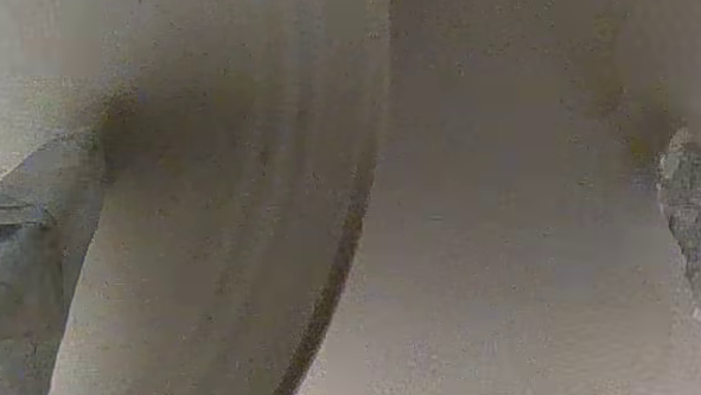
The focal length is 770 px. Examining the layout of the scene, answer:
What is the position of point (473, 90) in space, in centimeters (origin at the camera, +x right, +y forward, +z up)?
(2.3, 14.4, 2.0)

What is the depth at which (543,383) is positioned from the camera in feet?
0.45

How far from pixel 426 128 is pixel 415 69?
0.037 ft

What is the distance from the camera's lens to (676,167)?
122 millimetres

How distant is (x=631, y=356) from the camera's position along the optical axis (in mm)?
138

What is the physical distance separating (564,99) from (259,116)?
5.6cm

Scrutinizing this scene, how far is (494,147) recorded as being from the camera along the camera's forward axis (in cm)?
14.3

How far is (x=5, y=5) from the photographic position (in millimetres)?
141

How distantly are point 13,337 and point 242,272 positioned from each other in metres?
0.05

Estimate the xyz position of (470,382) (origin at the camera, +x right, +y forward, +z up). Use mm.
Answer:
(21, 138, -33)

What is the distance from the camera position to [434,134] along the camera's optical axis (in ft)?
0.47

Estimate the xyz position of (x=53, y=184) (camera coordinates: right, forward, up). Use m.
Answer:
(-0.043, 0.110, 0.002)

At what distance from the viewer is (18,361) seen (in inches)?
3.54

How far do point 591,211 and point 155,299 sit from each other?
8.1cm

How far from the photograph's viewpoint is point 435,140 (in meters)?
0.14

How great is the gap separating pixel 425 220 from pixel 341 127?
0.02 m

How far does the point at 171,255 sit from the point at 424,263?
0.05 m

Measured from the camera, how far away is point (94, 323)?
0.14 meters
